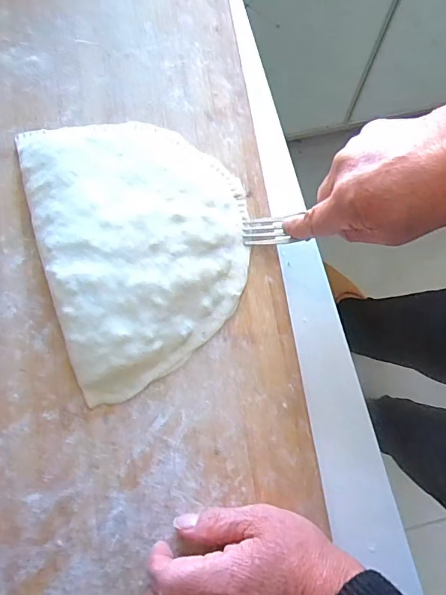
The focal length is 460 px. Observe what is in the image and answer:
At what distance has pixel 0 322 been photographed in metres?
0.356

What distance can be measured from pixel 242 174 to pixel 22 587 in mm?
346

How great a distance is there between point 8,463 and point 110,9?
0.403 m

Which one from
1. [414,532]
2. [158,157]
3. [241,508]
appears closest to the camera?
[241,508]

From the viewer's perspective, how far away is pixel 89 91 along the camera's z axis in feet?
1.316

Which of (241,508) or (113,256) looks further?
(113,256)

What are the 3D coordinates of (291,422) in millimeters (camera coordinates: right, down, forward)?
(50, 92, 337)

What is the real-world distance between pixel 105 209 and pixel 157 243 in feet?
0.159

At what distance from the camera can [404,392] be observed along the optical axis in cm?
93.2

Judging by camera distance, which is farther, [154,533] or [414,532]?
[414,532]

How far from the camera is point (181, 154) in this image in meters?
0.384

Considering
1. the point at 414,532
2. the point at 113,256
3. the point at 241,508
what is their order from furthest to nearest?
the point at 414,532, the point at 113,256, the point at 241,508

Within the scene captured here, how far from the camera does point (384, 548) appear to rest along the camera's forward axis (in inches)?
13.08

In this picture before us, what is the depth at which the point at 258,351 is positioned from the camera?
1.145ft

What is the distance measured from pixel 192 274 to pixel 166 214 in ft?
0.168

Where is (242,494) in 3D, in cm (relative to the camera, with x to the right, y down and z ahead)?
(1.4, 14.0, 32.6)

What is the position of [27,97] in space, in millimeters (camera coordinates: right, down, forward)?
(-172, -175, 401)

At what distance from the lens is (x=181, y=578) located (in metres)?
0.273

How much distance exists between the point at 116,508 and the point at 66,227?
0.209m

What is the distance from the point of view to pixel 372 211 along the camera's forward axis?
27.7 cm

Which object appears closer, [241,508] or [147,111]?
[241,508]

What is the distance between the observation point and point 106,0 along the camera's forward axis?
1.401 feet

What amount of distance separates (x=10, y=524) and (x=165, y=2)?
457mm
